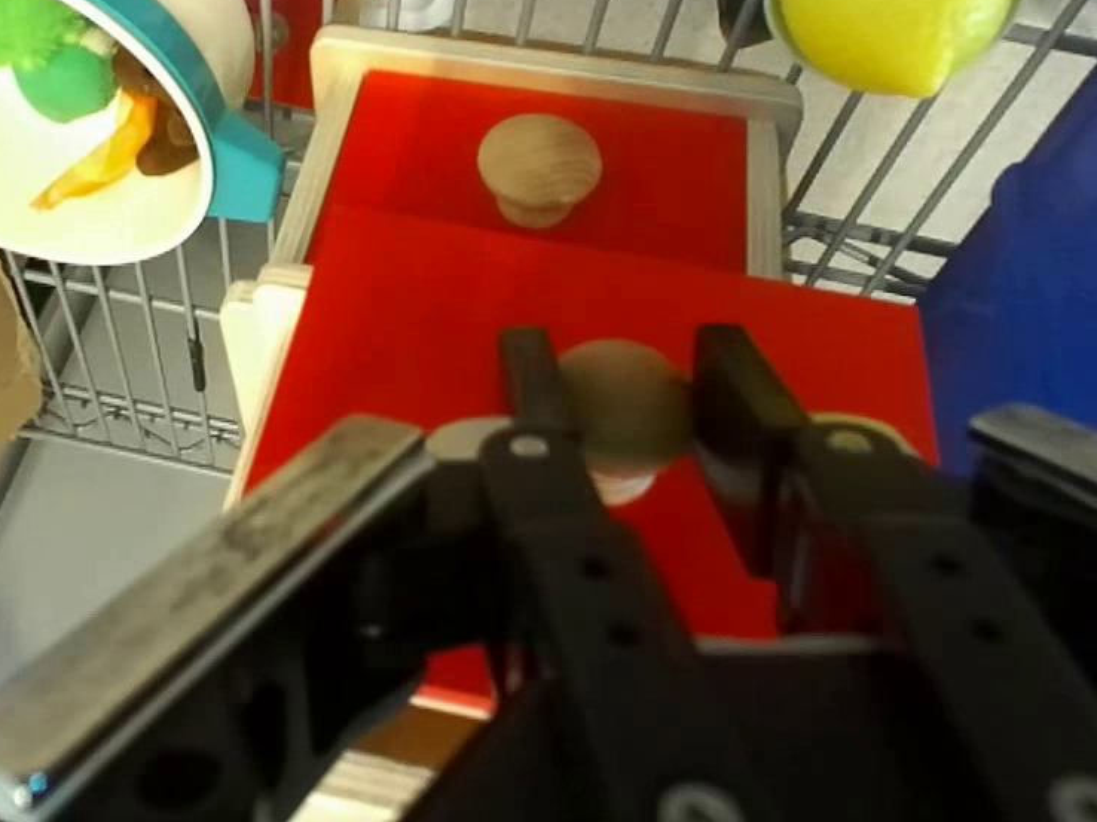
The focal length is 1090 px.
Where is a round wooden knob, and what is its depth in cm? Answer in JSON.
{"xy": [538, 158], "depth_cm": 29.1}
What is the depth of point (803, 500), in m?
0.115
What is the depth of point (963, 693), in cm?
7.9
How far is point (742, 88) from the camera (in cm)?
33.0
